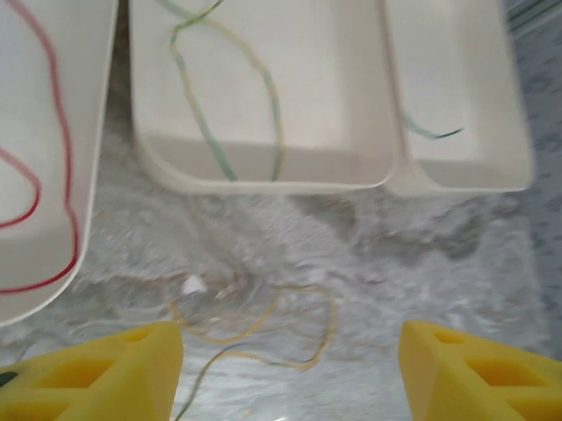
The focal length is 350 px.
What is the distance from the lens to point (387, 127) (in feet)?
1.189

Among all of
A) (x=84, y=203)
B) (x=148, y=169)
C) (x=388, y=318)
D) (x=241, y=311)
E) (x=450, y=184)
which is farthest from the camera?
(x=450, y=184)

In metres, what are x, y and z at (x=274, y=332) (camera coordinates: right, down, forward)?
(-0.011, 0.121, 0.341)

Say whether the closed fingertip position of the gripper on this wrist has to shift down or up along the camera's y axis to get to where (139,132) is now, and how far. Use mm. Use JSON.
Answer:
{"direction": "up", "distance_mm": 89}

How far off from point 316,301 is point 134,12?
33.5 centimetres

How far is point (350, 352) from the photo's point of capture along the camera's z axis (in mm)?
380

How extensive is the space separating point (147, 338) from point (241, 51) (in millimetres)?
357

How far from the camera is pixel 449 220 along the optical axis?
49.6 centimetres

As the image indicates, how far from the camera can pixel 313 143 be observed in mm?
397

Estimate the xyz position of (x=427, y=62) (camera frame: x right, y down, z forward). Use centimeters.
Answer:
(22.0, -23.0, 53.0)

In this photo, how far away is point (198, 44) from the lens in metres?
0.349

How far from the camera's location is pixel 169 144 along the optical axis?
0.318 meters

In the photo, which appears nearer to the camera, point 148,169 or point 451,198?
point 148,169

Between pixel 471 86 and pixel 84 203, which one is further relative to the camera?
pixel 471 86

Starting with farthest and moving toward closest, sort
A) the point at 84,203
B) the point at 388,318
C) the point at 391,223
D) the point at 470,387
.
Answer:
1. the point at 391,223
2. the point at 388,318
3. the point at 84,203
4. the point at 470,387

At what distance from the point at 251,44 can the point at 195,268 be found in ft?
0.823

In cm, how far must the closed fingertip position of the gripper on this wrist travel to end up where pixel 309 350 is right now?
28.6

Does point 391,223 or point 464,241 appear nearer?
point 391,223

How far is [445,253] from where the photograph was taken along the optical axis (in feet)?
1.580

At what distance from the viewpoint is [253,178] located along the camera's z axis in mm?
354

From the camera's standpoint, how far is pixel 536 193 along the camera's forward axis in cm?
64.5

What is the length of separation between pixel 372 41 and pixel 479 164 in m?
0.284

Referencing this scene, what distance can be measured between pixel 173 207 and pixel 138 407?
25.9cm

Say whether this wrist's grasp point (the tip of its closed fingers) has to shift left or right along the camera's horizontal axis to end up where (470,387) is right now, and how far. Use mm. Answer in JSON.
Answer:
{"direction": "right", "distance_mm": 31}

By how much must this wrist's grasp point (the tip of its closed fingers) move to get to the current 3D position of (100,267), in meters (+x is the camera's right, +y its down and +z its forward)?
(-0.152, 0.011, 0.186)

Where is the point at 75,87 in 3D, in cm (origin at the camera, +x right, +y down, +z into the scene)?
(-17.6, -10.4, 28.7)

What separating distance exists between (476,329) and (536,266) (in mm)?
267
